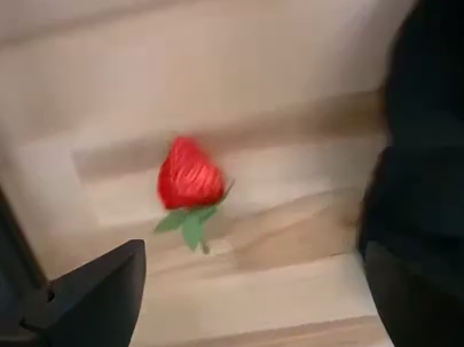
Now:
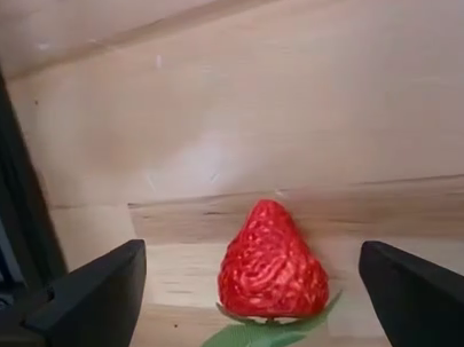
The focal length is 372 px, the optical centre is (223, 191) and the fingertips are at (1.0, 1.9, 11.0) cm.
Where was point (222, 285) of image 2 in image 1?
[162, 192]
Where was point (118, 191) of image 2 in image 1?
[60, 145]
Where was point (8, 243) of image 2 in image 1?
out of view
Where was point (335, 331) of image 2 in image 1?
[228, 214]
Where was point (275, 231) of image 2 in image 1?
[190, 154]
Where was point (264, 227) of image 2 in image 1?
[183, 152]
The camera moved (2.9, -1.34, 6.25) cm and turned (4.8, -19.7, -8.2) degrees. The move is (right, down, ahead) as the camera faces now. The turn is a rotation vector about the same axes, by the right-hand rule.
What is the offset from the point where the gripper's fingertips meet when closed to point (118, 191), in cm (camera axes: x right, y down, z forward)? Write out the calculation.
In image 1: (60, 145)
Lens distortion: small
With the camera's turn undone = (60, 145) rotated by (-4.8, 19.7, 8.2) degrees = (203, 167)
Parallax in x = 203 - 118 = 85 px
Pixels from centre = 203 - 223 = -20 px
Depth = (focal length * move right - pixels from centre * move ahead) / parallax = (372 * 2.9 - (-20) * 6.25) / 85 = (1078.8 - (-125)) / 85 = 1203.8 / 85 = 14.2 cm
Right of the camera = (x - centre x) * depth / focal length = (118 - 223) * 14.2 / 372 = -4.0 cm
Down from the camera = (y - centre y) * depth / focal length = (191 - 191) * 14.2 / 372 = 0.0 cm
Offset = (right, down, depth) - fingertips = (-4.0, 0.0, 14.2) - (1.0, 1.9, 11.0) = (-5.0, -1.9, 3.2) cm
If I closed now, would that point be between the fingertips? no
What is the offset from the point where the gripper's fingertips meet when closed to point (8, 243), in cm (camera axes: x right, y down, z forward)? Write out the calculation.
In image 1: out of view, so can't triangulate
Depth by eye ≈ 14.9 cm
Right of the camera = (x - centre x) * depth / focal length = (8 - 223) * 14.9 / 372 = -8.6 cm
Down from the camera = (y - centre y) * depth / focal length = (243 - 191) * 14.9 / 372 = 2.1 cm
Offset = (right, down, depth) - fingertips = (-8.6, 2.1, 14.9) - (1.0, 1.9, 11.0) = (-9.6, 0.2, 3.9) cm
If I closed now, would that point be between the fingertips? no
